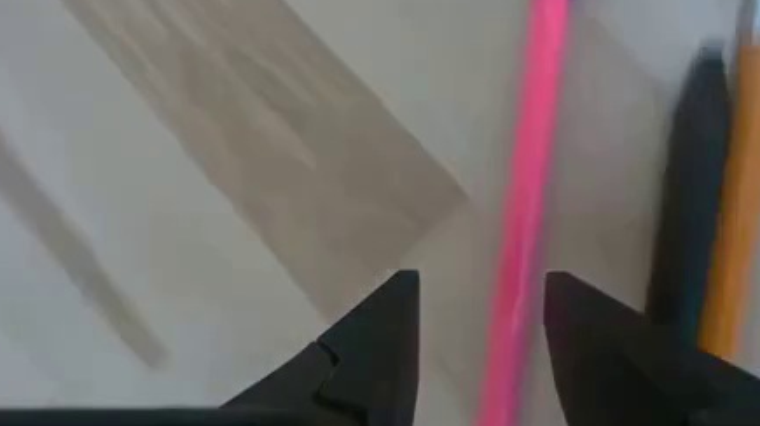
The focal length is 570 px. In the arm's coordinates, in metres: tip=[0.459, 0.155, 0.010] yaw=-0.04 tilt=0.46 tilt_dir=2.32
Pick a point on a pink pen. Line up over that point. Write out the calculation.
Pink pen: pixel (519, 210)
Spot straight below the gripper: (499, 279)
Error right in the image ≈ 0.004 m
Error up in the image ≈ 0.015 m
Image right, in the arm's axes = (cos(yaw), sin(yaw)) = (cos(-0.04), sin(-0.04)) = (0.999, -0.040)
Image up, in the arm's axes = (-sin(yaw), cos(yaw)) = (0.040, 0.999)
Move = error right * image right + error up * image up = 0.004 * (0.999, -0.040) + 0.015 * (0.040, 0.999) = (0.005, 0.015) m
Target = tip + move = (0.459, 0.155) + (0.005, 0.015) = (0.464, 0.170) m
Distance to move = sqrt(0.005^2 + 0.015^2) = 0.016 m
Lined up before moving (within 0.02 m)? 0.016 < 0.02, so yes
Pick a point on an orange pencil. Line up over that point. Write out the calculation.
Orange pencil: pixel (743, 177)
Spot straight below the gripper: (499, 279)
Error right in the image ≈ 0.046 m
Error up in the image ≈ 0.023 m
Image right, in the arm's axes = (cos(yaw), sin(yaw)) = (cos(-0.04), sin(-0.04)) = (0.999, -0.040)
Image up, in the arm's axes = (-sin(yaw), cos(yaw)) = (0.040, 0.999)
Move = error right * image right + error up * image up = 0.046 * (0.999, -0.040) + 0.023 * (0.040, 0.999) = (0.047, 0.021) m
Target = tip + move = (0.459, 0.155) + (0.047, 0.021) = (0.506, 0.176) m
Distance to move = sqrt(0.047^2 + 0.021^2) = 0.051 m
Lined up before moving (within 0.02 m)? 0.051 >= 0.02, so no
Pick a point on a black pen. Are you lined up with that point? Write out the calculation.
Black pen: pixel (690, 192)
Spot straight below the gripper: (499, 279)
Error right in the image ≈ 0.037 m
Error up in the image ≈ 0.020 m
Image right, in the arm's axes = (cos(yaw), sin(yaw)) = (cos(-0.04), sin(-0.04)) = (0.999, -0.040)
Image up, in the arm's axes = (-sin(yaw), cos(yaw)) = (0.040, 0.999)
Move = error right * image right + error up * image up = 0.037 * (0.999, -0.040) + 0.020 * (0.040, 0.999) = (0.038, 0.019) m
Target = tip + move = (0.459, 0.155) + (0.038, 0.019) = (0.497, 0.174) m
Distance to move = sqrt(0.038^2 + 0.019^2) = 0.042 m
Lined up (within 0.02 m)? 0.042 >= 0.02, so no
